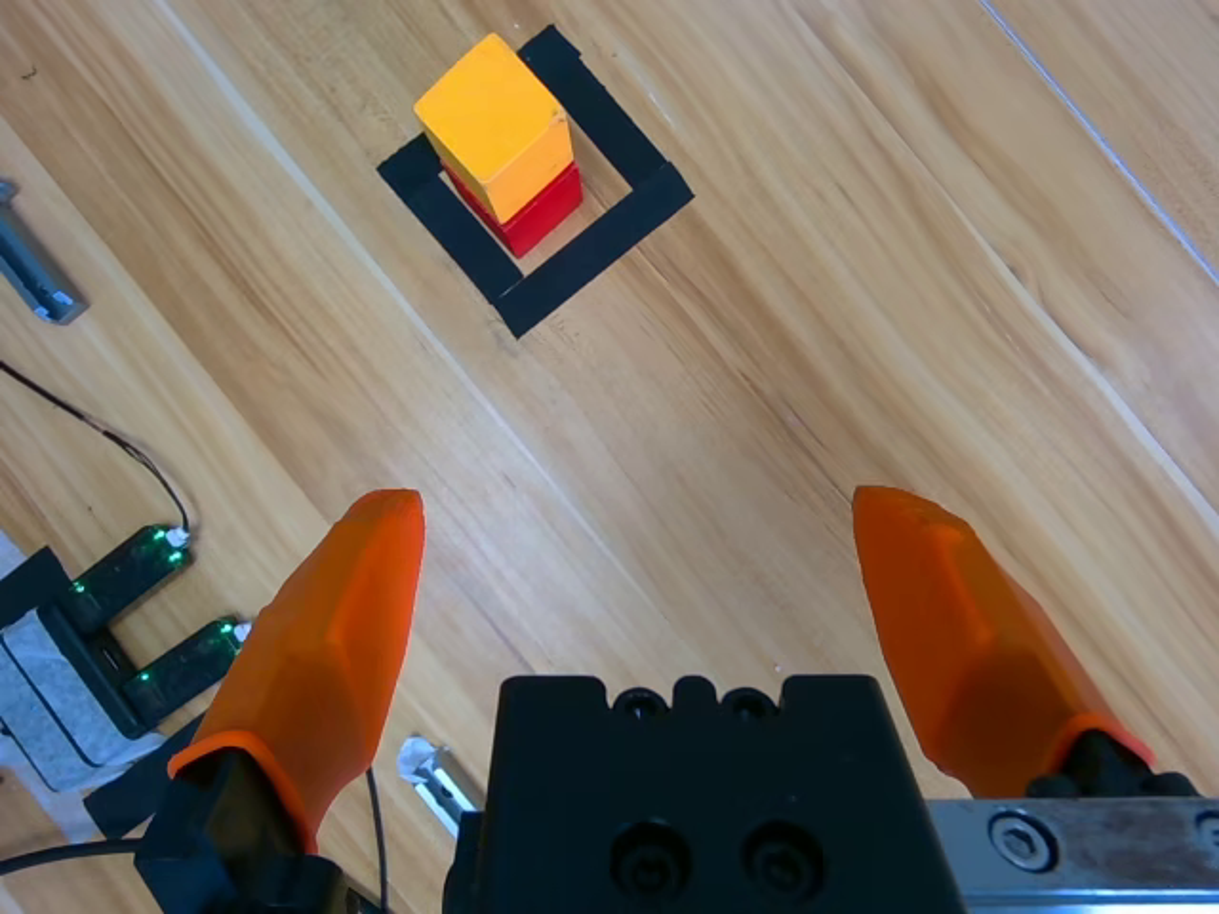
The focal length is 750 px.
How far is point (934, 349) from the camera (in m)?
0.331
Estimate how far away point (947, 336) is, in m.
0.331
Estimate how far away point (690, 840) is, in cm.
6.7
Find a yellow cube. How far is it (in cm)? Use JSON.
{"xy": [492, 122], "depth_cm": 24.7}
